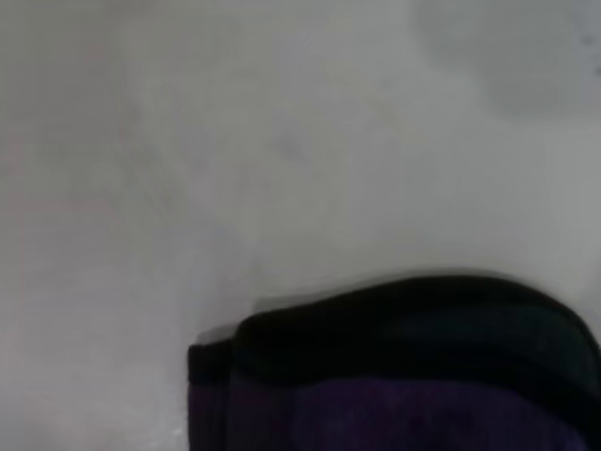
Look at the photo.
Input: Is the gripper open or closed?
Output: This cannot be determined, as no gripper is clearly visible in the photo.
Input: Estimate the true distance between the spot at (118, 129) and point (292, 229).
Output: 2.0 inches
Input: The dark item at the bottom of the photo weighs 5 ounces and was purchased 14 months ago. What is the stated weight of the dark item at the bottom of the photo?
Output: The stated weight of the dark item is 5 ounces.
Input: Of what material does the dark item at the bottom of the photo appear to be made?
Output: It appears to be made of soft fabric.
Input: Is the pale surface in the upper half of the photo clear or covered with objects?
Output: Clear of objects
